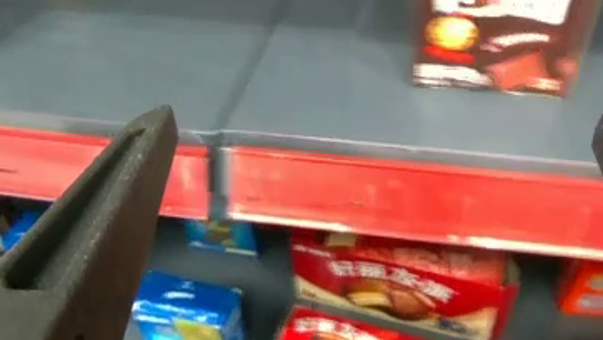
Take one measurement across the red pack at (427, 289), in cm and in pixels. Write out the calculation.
Physical size ≈ 25.1 cm
Opposite edges: (296, 274), (514, 299)
Size in pixels = √((514 - 296)² + (299 - 274)²) = 219 px
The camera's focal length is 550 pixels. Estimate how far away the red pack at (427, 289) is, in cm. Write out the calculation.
Distance = focal length · physical size / size in pixels = 550 · 25.1 / 219 = 63.0 cm
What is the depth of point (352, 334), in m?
0.533
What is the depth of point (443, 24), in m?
0.294
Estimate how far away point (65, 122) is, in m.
0.309
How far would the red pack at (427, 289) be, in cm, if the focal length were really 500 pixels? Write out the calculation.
Distance = focal length · physical size / size in pixels = 500 · 25.1 / 219 = 57.3 cm
